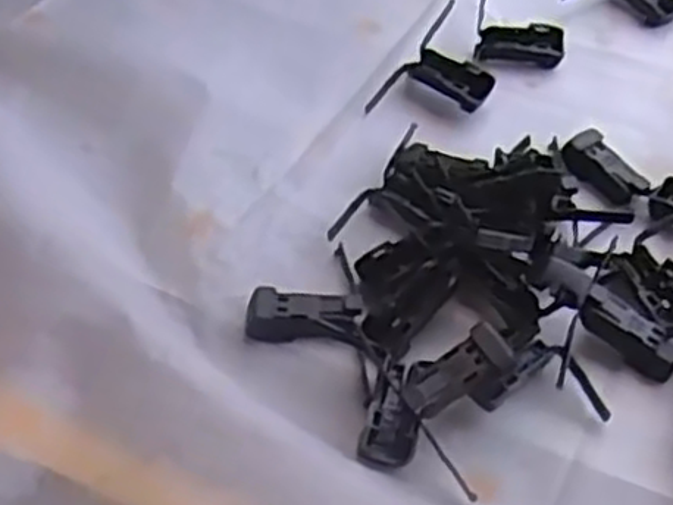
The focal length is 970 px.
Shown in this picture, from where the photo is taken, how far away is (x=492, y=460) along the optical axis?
14.71 inches

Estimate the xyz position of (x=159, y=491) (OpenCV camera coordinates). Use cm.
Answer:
(-6.5, 8.7, 35.9)

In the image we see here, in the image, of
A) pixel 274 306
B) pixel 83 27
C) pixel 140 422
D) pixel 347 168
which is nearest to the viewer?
pixel 140 422

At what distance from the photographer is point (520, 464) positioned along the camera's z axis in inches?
14.72

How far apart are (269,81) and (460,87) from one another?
0.10 meters

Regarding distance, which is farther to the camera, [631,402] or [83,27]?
[83,27]

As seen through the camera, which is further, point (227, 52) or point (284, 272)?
point (227, 52)

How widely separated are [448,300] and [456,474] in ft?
0.27

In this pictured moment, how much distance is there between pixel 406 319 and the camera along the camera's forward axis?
40.5 cm

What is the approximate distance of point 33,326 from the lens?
0.40 meters

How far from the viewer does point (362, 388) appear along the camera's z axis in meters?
0.40

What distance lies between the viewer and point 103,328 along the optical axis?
393mm

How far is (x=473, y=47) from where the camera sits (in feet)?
1.76

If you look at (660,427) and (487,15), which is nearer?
(660,427)

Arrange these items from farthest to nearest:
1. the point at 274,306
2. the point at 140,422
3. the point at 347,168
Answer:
the point at 347,168 > the point at 274,306 > the point at 140,422

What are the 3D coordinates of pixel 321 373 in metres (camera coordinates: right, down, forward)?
(-0.006, 0.051, 0.410)

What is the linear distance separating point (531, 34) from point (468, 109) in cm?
6.6

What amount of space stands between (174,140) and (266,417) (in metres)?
0.17

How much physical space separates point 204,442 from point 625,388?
0.17 m

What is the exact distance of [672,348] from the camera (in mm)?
394

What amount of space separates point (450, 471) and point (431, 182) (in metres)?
0.14

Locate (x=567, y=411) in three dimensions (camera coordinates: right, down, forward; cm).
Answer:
(9.4, 6.5, 38.8)

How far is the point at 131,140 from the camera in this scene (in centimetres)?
48.7
